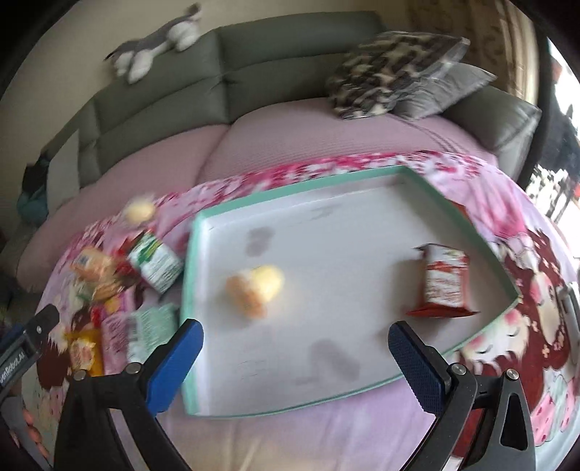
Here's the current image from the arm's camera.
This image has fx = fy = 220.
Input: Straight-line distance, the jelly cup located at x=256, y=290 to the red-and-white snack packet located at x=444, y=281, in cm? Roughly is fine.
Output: Around 15 centimeters.
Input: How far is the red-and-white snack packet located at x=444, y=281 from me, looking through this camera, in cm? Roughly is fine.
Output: Roughly 15 centimeters from the viewpoint.
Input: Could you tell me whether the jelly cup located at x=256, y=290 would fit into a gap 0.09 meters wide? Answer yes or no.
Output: yes
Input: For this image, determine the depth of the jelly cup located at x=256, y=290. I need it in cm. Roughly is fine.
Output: It's about 16 centimeters away.
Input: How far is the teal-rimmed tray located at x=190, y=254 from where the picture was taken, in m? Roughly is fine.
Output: I'd estimate 0.22 meters.
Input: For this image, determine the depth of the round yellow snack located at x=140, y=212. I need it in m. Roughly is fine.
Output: 0.31 meters, roughly.
